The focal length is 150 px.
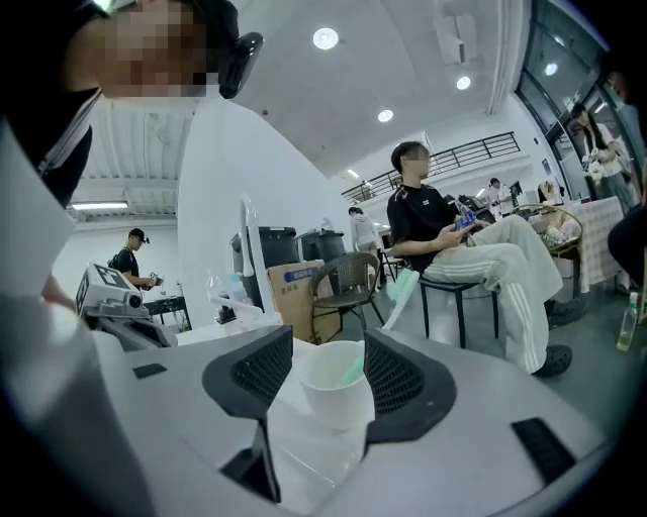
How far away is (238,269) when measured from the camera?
3.794 ft

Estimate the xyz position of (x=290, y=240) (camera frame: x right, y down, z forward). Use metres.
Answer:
(-0.317, -0.129, 1.399)

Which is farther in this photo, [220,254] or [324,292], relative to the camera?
[324,292]

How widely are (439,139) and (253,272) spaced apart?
21.957ft

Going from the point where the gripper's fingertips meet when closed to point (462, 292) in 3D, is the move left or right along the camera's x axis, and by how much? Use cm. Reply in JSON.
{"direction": "right", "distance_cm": 70.2}

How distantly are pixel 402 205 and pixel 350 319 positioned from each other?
123.7 cm

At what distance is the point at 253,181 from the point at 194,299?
1.460m

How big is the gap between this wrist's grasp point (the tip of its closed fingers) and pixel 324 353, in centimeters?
8.7

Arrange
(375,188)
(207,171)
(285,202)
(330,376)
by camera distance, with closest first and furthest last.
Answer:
(330,376)
(207,171)
(285,202)
(375,188)

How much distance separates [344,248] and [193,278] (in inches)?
67.55

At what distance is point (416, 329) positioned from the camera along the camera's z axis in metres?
1.110

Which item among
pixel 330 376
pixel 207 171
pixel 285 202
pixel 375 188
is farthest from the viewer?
pixel 375 188

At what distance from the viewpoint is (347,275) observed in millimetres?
1131

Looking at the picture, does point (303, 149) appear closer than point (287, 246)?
No

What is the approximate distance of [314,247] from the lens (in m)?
1.801

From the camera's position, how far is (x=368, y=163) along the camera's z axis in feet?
18.505

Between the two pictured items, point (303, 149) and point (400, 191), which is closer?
point (400, 191)

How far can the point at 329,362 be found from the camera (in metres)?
0.161

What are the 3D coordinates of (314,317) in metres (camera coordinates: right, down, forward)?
(-0.074, 0.475, 1.101)

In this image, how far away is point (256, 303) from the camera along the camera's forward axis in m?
1.005

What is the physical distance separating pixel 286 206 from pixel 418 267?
5.801ft

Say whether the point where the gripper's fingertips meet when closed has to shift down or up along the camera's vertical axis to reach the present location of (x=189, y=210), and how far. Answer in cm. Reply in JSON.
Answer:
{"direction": "up", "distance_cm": 29.0}

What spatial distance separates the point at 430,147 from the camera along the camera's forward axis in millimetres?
4103

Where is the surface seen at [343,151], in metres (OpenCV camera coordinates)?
(0.720, -4.009, 5.289)

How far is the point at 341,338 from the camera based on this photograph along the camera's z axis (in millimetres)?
1199

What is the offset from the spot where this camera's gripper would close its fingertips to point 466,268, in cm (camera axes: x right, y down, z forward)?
(67.7, 1.1, 46.3)

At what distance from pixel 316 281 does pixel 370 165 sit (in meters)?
6.211
